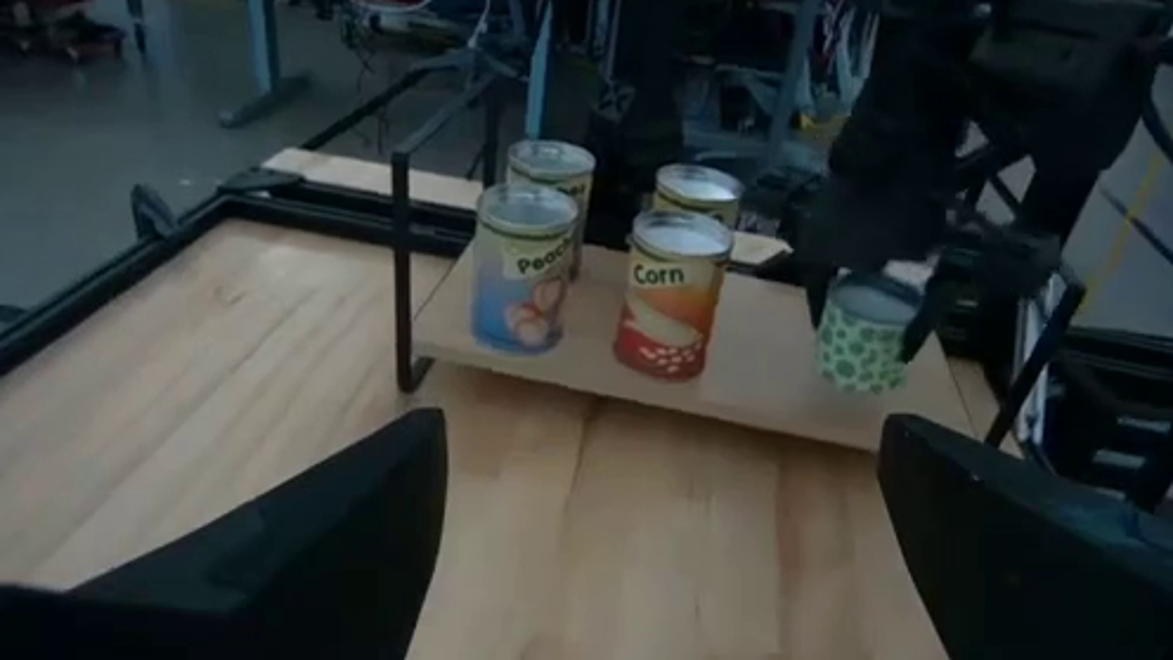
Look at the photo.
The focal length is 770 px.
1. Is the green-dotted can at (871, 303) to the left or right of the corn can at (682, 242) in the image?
right
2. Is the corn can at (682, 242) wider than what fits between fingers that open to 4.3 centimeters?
yep
